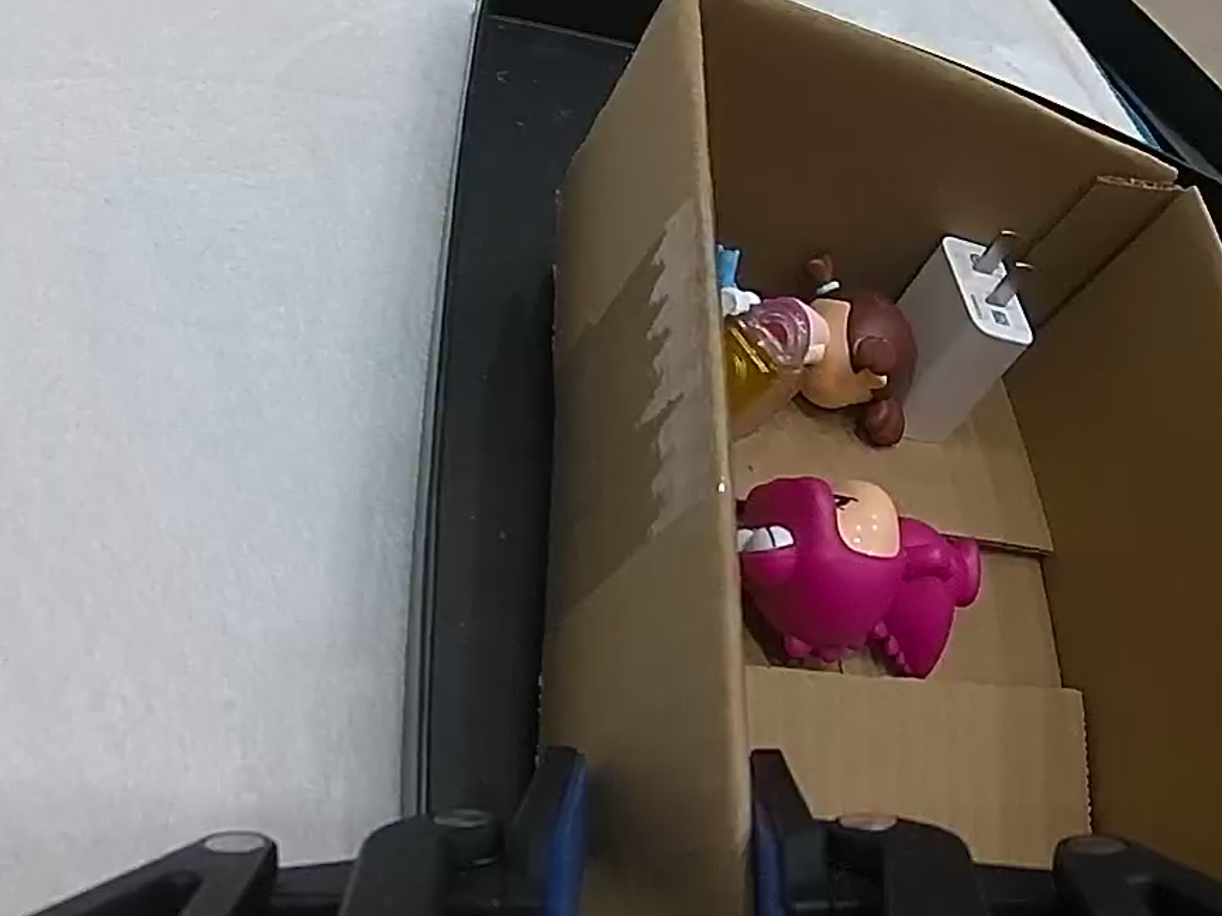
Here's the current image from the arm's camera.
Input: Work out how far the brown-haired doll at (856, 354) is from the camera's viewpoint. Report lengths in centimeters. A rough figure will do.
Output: ~26 centimeters
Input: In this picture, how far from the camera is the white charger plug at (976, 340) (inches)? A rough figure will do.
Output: ~10 inches
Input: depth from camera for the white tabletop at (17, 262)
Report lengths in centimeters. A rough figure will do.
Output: ~22 centimeters
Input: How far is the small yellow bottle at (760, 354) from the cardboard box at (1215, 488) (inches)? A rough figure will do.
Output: ~5 inches
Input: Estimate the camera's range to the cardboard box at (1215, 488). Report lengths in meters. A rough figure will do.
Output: ~0.23 meters
